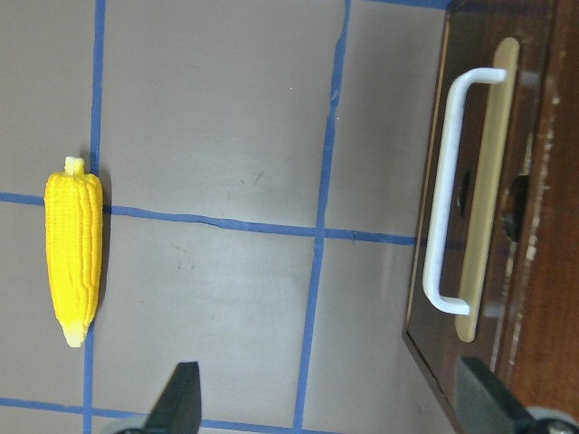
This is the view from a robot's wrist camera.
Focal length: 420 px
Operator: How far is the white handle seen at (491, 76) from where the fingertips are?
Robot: About 215 millimeters from the white handle seen at (491, 76).
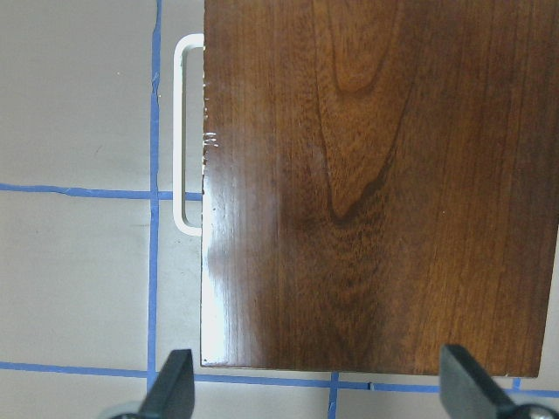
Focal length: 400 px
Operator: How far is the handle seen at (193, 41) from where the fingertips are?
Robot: About 271 millimeters from the handle seen at (193, 41).
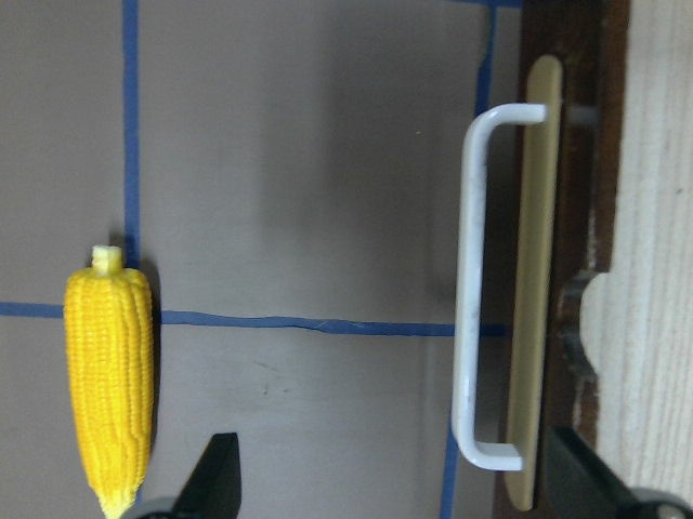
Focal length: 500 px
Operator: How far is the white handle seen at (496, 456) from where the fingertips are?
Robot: About 100 millimeters from the white handle seen at (496, 456).
